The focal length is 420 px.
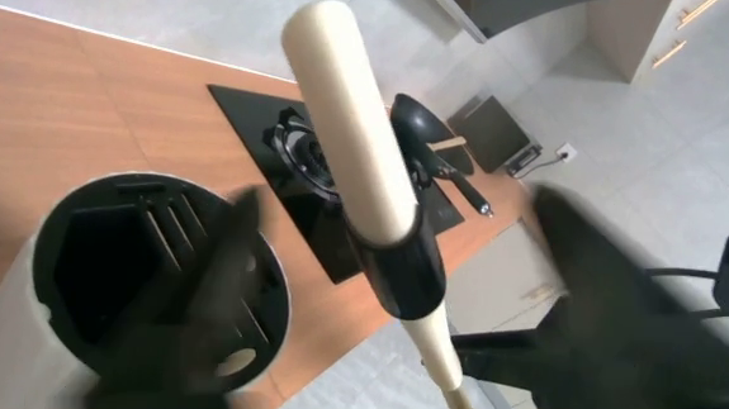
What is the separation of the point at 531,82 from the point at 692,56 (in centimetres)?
57.8

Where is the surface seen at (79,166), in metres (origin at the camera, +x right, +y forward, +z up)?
(-0.286, 0.416, 0.038)

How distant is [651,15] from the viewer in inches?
44.69

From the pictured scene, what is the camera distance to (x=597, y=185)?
1752 mm

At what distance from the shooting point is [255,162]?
62.1 centimetres

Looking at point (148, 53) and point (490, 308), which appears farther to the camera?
point (490, 308)

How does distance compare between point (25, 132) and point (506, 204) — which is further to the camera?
point (506, 204)

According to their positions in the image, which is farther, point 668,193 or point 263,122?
point 668,193

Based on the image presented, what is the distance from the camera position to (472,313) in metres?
2.041

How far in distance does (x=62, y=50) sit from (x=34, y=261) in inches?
16.59

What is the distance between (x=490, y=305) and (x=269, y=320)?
1.922 metres

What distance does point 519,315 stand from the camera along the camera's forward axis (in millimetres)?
1927

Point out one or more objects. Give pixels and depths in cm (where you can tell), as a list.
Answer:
- black stove (301,160): 71.2 cm
- handle (345,133)

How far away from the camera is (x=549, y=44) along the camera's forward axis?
5.069 ft

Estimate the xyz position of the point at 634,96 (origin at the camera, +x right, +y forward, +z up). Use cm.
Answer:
(109.7, 166.8, 43.8)

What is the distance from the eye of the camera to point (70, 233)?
19.0 cm

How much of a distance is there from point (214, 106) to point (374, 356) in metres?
1.391

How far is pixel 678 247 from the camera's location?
162.5cm
